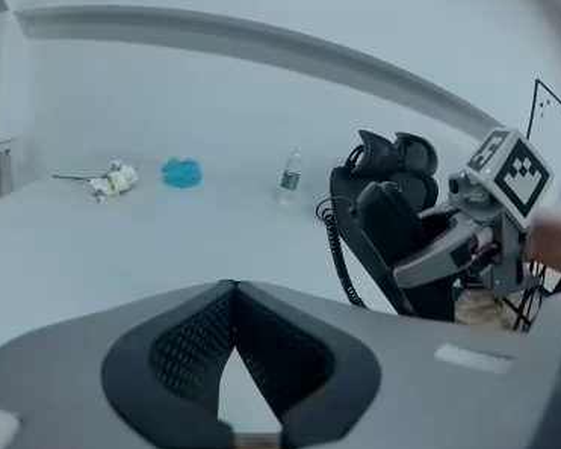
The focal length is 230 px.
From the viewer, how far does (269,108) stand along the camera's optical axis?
1054 mm

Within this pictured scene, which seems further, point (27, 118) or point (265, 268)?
point (27, 118)

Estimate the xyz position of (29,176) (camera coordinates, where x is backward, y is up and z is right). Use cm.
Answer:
(-88.2, 22.1, -155.0)

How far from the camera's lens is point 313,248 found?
648 millimetres

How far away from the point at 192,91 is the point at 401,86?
1215 mm

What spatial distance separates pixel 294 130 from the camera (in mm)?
1132

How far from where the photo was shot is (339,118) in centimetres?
116.7

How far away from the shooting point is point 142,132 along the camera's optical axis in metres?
0.95

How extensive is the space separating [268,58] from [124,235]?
1043 mm

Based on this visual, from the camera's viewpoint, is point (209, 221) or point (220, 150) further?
point (220, 150)

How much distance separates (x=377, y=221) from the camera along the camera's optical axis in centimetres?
22.8

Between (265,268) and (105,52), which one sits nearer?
(265,268)

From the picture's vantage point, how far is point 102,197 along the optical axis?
20.36 inches

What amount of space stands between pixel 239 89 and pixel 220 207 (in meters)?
0.66

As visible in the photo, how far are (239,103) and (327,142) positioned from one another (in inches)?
20.50

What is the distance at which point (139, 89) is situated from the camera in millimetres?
856

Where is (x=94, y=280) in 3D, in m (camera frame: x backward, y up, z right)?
(-0.312, -0.111, -0.305)

